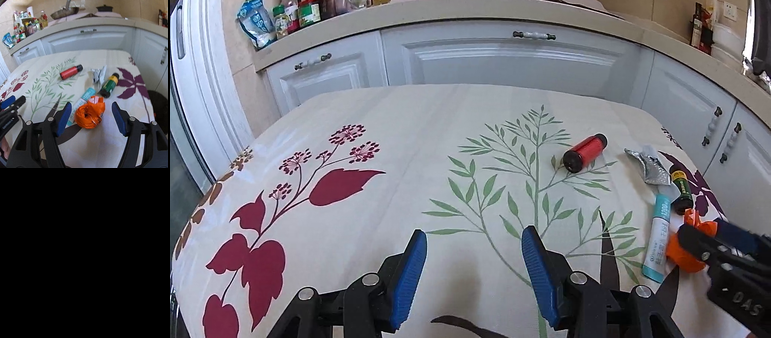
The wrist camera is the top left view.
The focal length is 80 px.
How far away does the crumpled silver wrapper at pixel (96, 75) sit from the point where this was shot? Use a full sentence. The depth of the crumpled silver wrapper at pixel (96, 75) is 7.4 in.
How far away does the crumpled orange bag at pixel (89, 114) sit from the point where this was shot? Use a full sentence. The depth of the crumpled orange bag at pixel (89, 114) is 4.4 in.
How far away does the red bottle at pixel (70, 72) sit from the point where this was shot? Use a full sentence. The depth of the red bottle at pixel (70, 72) is 8.8 in.
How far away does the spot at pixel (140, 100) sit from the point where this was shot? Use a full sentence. The depth of the spot at pixel (140, 100) is 5.4 in.
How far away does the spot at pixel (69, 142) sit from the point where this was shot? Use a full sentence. The depth of the spot at pixel (69, 142) is 4.2 in.
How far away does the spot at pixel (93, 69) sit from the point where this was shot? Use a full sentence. The depth of the spot at pixel (93, 69) is 8.8 in.
